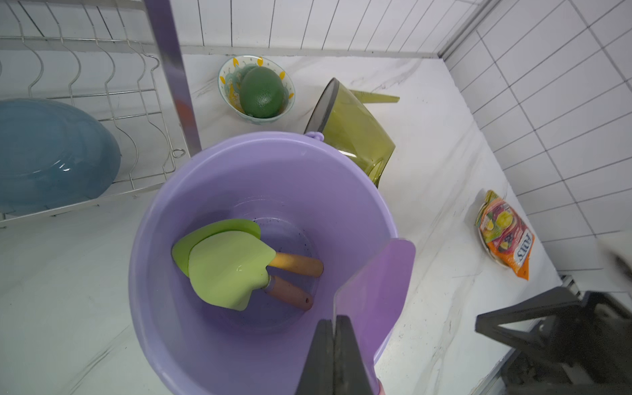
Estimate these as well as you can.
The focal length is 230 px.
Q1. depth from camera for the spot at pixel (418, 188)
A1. About 49.1cm.

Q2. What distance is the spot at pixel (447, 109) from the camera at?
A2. It's about 62.3cm away.

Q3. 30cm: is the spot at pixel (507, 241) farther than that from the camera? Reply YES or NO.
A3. YES

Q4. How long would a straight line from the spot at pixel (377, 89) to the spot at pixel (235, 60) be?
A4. It's about 33.2cm.

